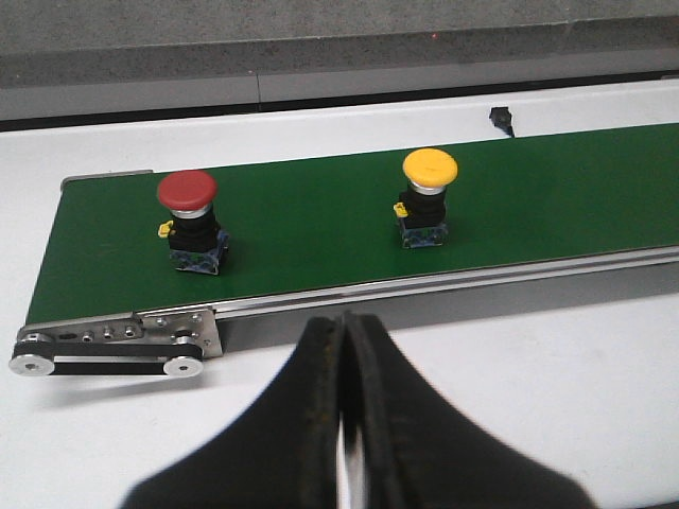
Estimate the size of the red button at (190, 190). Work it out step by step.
Physical size ~ 3.8 cm
Edge pixels: (158, 190), (216, 190)
Apparent size = 216 - 158 = 58 px
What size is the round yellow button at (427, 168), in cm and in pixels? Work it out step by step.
Physical size ~ 3.8 cm
Edge pixels: (403, 168), (456, 168)
Apparent size = 456 - 403 = 53 px
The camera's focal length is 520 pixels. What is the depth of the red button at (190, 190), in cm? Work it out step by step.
Distance = focal length * physical size / apparent size = 520 * 3.8 / 58 = 34.1 cm
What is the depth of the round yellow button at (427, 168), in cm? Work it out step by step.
Distance = focal length * physical size / apparent size = 520 * 3.8 / 53 = 37.3 cm
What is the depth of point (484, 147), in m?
0.488
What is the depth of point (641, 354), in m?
0.422
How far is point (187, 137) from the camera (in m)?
0.610
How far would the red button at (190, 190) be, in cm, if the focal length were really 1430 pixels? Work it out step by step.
Distance = focal length * physical size / apparent size = 1430 * 3.8 / 58 = 93.7 cm
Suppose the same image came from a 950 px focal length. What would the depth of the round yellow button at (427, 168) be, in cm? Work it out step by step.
Distance = focal length * physical size / apparent size = 950 * 3.8 / 53 = 68.1 cm
